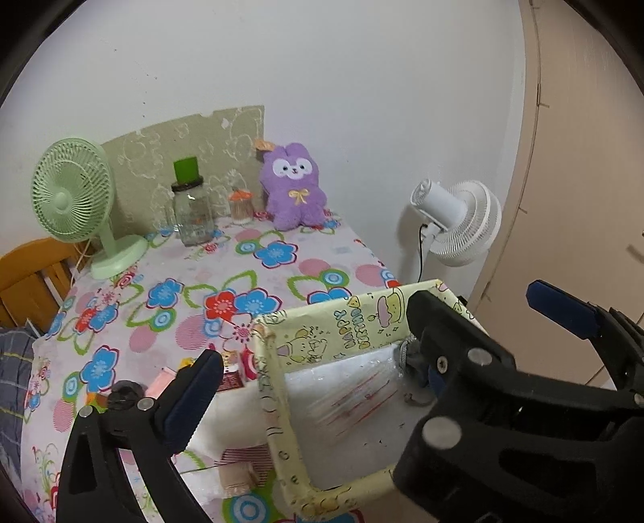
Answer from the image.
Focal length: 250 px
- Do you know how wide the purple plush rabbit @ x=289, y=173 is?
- 12 cm.
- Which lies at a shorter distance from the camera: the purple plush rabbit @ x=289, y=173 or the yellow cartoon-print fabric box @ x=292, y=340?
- The yellow cartoon-print fabric box.
